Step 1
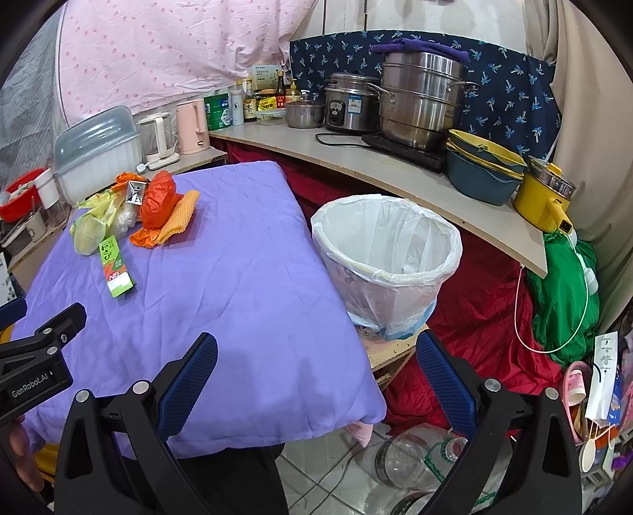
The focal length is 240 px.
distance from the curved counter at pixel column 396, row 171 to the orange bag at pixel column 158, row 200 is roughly 55 centimetres
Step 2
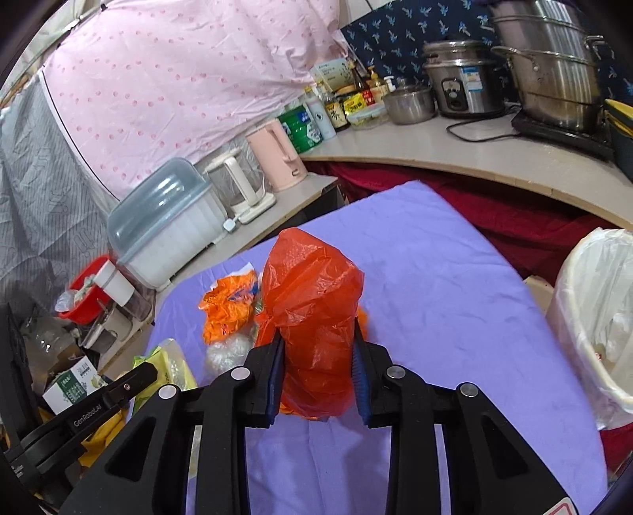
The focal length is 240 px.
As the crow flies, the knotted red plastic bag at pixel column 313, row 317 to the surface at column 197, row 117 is 95 centimetres.
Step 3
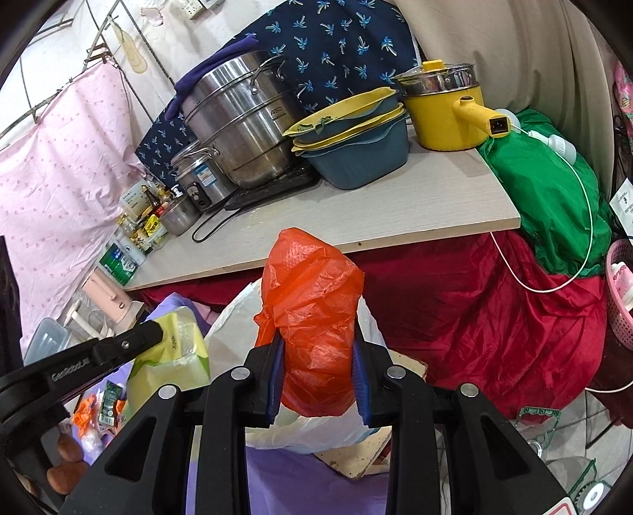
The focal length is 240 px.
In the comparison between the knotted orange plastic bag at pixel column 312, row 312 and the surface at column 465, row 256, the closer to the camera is the knotted orange plastic bag at pixel column 312, row 312.
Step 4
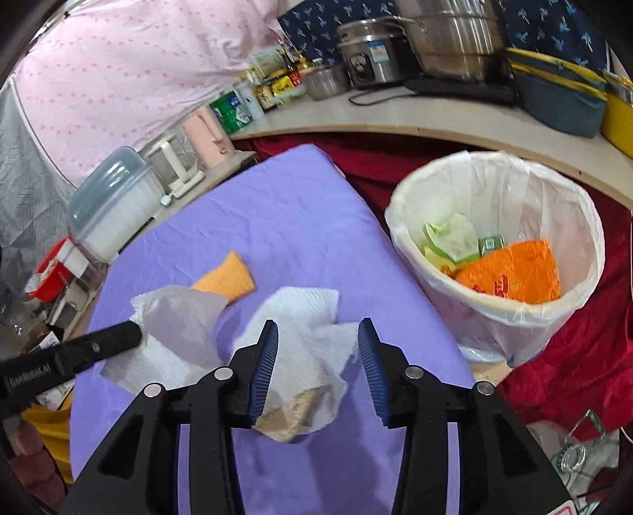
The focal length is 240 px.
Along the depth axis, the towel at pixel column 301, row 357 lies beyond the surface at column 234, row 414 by 11 centimetres.
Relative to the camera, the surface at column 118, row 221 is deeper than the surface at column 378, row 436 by 49 centimetres.
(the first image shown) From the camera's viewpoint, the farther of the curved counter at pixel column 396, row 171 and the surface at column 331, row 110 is the surface at column 331, row 110.
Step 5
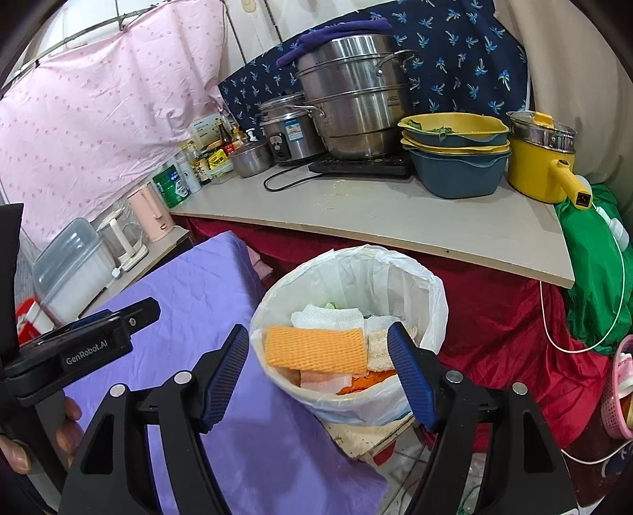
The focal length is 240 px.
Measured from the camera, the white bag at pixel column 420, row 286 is 31 centimetres away.
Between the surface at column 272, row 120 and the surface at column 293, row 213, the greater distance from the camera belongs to the surface at column 272, row 120.
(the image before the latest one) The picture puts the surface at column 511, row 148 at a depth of 24 centimetres.
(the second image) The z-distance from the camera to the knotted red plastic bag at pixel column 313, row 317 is 10 centimetres.
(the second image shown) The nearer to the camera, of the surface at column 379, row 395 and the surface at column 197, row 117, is the surface at column 379, row 395.
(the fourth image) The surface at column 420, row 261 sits 19 centimetres from the camera.
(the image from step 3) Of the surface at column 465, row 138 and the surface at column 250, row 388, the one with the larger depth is the surface at column 465, row 138.
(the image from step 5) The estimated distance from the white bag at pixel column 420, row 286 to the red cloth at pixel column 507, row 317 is 34 centimetres.
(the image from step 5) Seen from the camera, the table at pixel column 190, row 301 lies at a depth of 45 centimetres.
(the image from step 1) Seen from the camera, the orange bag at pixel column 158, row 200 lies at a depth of 34 centimetres.
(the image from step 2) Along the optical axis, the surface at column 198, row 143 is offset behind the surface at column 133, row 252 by 18 centimetres.
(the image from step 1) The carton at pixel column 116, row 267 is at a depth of 28 centimetres.
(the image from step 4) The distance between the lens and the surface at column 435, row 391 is 7 centimetres.
